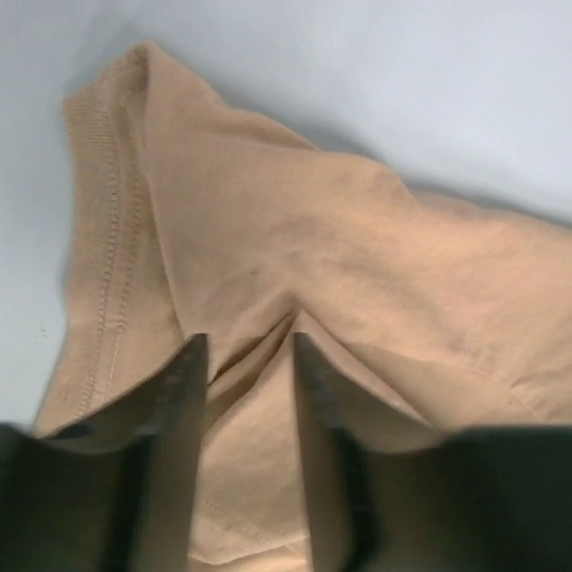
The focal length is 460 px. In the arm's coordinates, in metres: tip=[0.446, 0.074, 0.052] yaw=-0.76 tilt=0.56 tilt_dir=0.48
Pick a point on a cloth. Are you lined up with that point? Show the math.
Cloth: at (224, 229)
Spot straight below the gripper: (237, 310)
Offset right in the picture ≈ -0.004 m
Offset up in the picture ≈ 0.032 m
Picture right, in the arm's axes = (cos(yaw), sin(yaw)) = (cos(-0.76), sin(-0.76)) = (0.725, -0.689)
Picture up, in the arm's axes = (-sin(yaw), cos(yaw)) = (0.689, 0.725)
Move = offset right × picture right + offset up × picture up = -0.004 × (0.725, -0.689) + 0.032 × (0.689, 0.725) = (0.019, 0.026) m
Goal = tip + move = (0.446, 0.074) + (0.019, 0.026) = (0.465, 0.100) m
Distance to move = √(0.019² + 0.026²) = 0.032 m
Lined up (within 0.02 m)? 0.032 ≥ 0.02, so no
